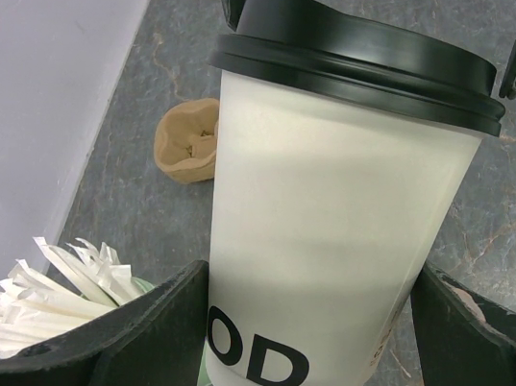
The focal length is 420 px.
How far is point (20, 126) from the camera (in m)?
0.61
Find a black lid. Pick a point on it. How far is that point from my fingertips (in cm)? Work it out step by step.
Where the fingertips would meet: at (310, 269), depth ≈ 14.9 cm
Black lid: at (335, 55), depth ≈ 8.8 cm
Forward = object depth − fingertip depth = 8.8 − 14.9 = -6.1 cm
Right of the fingertips ≈ 0.6 cm
Down from the fingertips ≈ -5.3 cm
Total distance = √(forward² + right² + down²) = √((-6.1)² + 0.6² + (-5.3)²) = 8.1 cm
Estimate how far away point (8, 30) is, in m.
0.58
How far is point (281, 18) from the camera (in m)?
0.09
